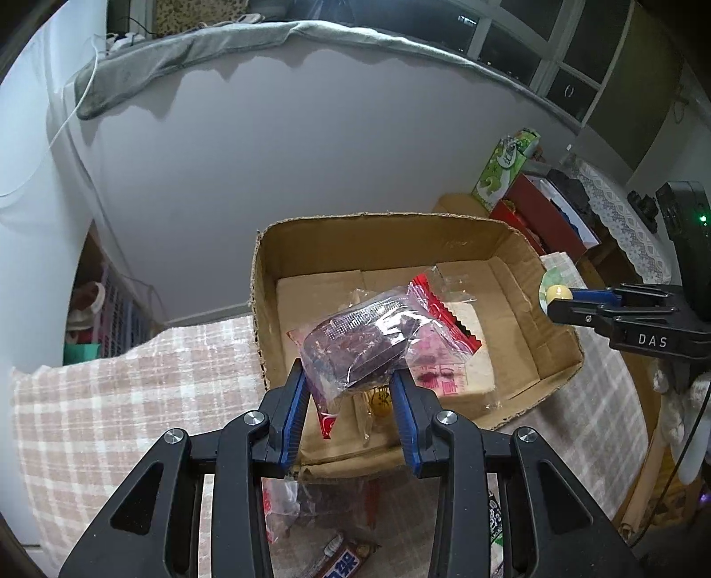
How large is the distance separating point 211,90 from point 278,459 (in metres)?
0.527

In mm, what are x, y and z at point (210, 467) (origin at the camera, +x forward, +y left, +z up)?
(63, 43, -52)

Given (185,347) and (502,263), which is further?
(502,263)

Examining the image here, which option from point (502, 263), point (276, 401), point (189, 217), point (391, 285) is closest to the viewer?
point (276, 401)

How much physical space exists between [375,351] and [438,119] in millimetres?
662

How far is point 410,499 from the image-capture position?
0.515 feet

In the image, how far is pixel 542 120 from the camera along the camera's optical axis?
60.0 cm

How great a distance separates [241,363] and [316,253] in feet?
0.344

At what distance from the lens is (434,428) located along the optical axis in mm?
74

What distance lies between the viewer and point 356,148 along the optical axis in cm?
55.4

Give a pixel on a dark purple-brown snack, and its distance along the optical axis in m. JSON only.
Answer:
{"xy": [360, 342], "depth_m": 0.109}

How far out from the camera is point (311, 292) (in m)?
0.228

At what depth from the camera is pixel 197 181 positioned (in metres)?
0.469

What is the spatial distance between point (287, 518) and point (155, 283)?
753 mm

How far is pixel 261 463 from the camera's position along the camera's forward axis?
64 millimetres

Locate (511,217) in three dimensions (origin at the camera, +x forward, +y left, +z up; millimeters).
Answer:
(691, -482, 235)

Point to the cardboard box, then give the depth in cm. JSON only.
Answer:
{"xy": [266, 248], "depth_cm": 18.9}

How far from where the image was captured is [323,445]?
165 millimetres
